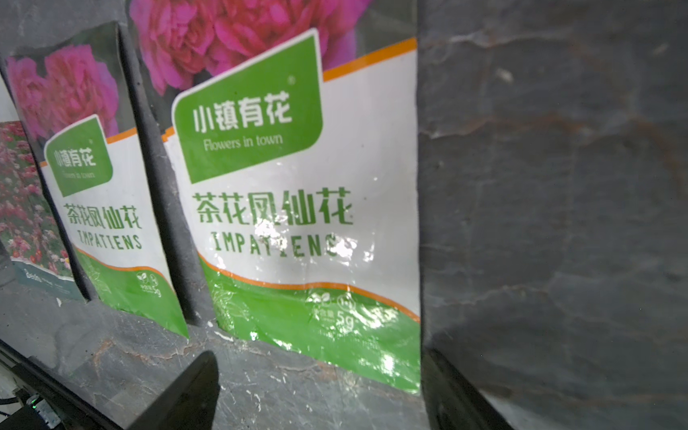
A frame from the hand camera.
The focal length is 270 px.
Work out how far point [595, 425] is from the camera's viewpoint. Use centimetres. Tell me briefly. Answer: The distance from the camera to point [595, 425] is 8.8 centimetres.
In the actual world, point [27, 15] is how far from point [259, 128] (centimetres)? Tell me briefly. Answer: The segment joining point [27, 15] and point [259, 128] has a length of 15.0 centimetres.
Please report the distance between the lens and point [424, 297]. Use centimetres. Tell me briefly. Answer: Point [424, 297] has a depth from the camera of 9.5 centimetres.
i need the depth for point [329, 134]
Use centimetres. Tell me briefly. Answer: The distance from the camera to point [329, 134] is 8.5 centimetres.
